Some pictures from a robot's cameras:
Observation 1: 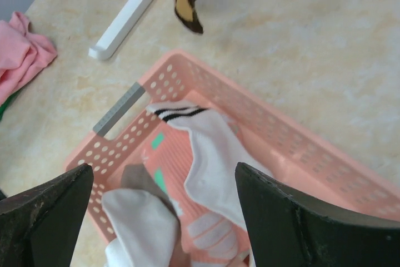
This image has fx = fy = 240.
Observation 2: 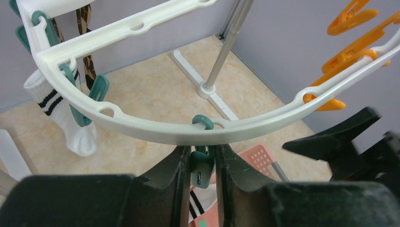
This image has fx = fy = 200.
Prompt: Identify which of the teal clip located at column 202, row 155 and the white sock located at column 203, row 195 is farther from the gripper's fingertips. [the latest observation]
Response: The white sock.

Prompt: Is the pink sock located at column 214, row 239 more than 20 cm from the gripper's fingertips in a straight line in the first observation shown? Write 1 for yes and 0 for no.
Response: 0

